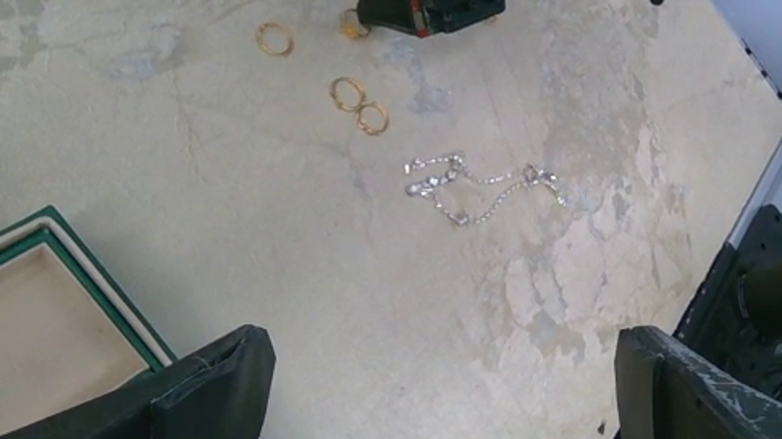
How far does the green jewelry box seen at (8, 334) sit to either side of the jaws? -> 17.4 cm left
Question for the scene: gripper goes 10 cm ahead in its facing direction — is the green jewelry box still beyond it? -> no
